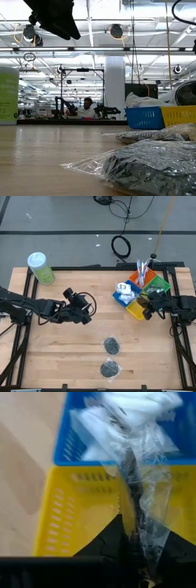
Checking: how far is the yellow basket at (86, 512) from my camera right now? about 0.208 metres
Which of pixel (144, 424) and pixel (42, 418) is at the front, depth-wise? pixel (144, 424)
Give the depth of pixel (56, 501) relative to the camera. about 0.169 metres
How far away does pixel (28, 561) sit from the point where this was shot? about 0.036 metres
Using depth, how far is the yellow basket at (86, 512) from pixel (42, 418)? about 0.171 metres
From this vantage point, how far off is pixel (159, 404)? about 0.161 metres
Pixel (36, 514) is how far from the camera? about 0.218 metres
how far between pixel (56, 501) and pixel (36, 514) about 0.064 metres
